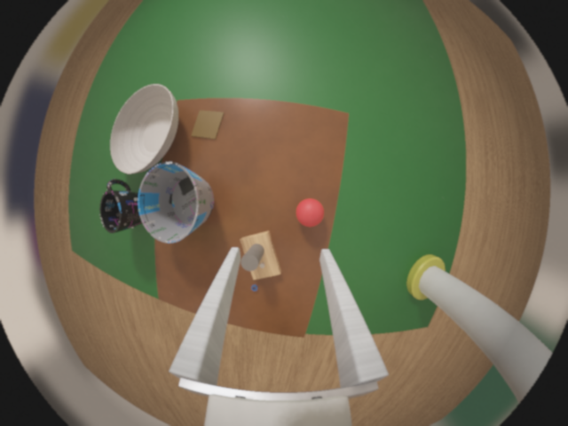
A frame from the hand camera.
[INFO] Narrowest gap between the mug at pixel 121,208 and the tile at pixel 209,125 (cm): 14.6
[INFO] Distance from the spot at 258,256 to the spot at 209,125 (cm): 22.8
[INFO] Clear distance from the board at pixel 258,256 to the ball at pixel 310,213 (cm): 4.9
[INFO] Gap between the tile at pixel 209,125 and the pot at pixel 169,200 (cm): 6.5
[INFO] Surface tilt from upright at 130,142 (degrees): 48
